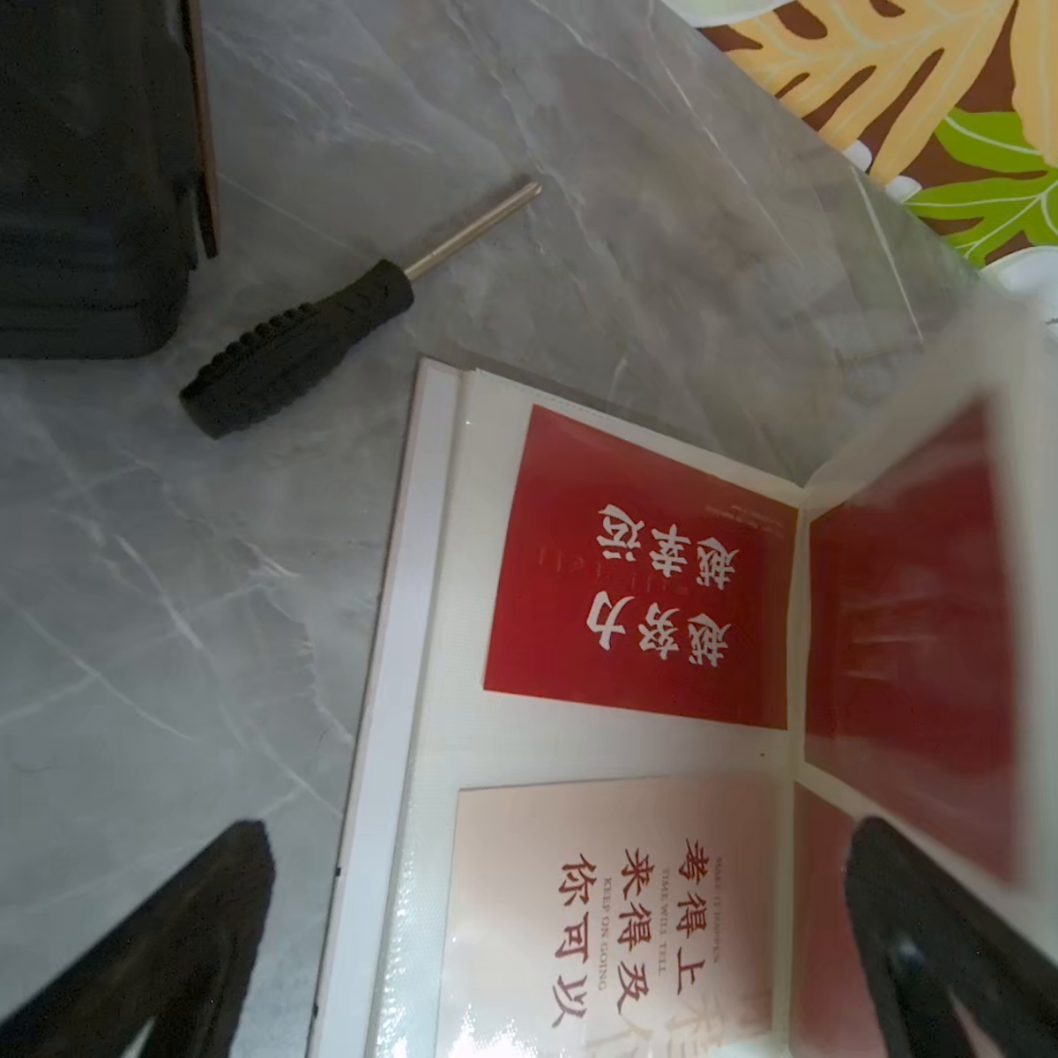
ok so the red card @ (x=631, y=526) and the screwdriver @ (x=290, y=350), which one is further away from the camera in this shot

The red card.

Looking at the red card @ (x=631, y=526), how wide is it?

3.8 inches.

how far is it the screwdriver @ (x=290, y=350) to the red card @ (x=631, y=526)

5.3 inches.

